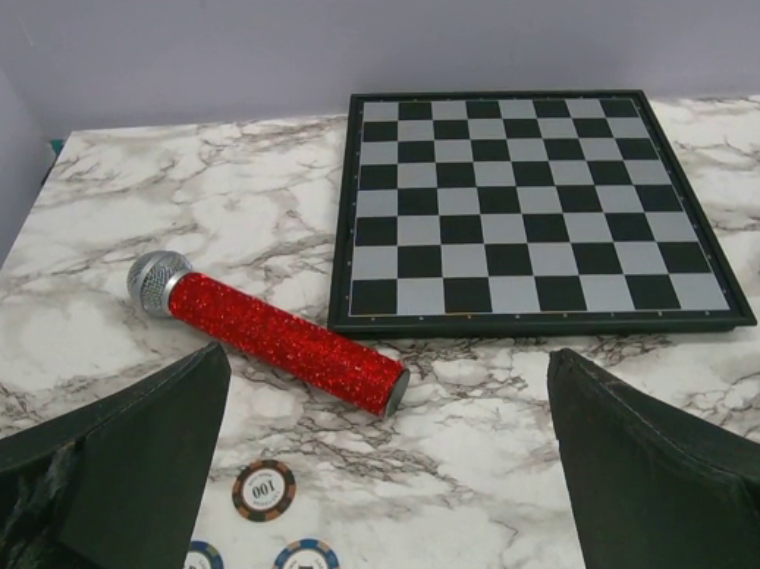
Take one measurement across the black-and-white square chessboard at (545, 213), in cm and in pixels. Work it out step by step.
Actual span ≈ 31.3 cm
Edge pixels: (339, 216), (701, 211)
Span in pixels = √((701 − 339)² + (216 − 211)²) = 362 px
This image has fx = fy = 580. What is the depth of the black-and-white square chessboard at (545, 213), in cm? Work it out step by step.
Depth = focal length × actual span / span in pixels = 580 × 31.3 / 362 = 50.1 cm
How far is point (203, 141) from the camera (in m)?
0.608
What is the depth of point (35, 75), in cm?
58.7
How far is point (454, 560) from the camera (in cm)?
33.7
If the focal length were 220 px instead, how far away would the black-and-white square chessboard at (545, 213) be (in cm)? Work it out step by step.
Depth = focal length × actual span / span in pixels = 220 × 31.3 / 362 = 19.0 cm
